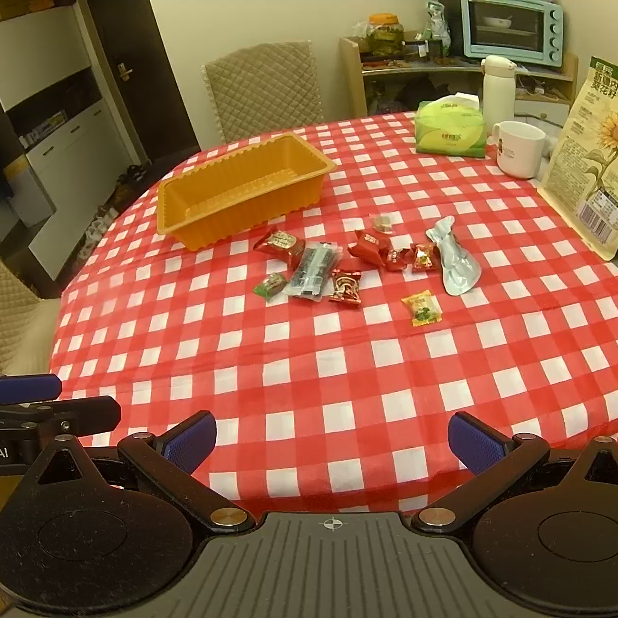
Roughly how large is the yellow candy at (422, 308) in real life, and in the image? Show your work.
Physical size ~ 3.5 cm
Edges: (417, 293), (428, 324)
Size in the image = sqrt((428 - 417)**2 + (324 - 293)**2) = 33 px
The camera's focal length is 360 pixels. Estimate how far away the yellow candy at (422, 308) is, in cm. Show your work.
Depth = focal length * physical size / size in the image = 360 * 3.5 / 33 = 38.2 cm
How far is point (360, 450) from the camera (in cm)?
29.2
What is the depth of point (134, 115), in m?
2.504
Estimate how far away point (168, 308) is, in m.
0.440
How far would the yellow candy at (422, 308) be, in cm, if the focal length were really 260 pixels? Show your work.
Depth = focal length * physical size / size in the image = 260 * 3.5 / 33 = 27.6 cm
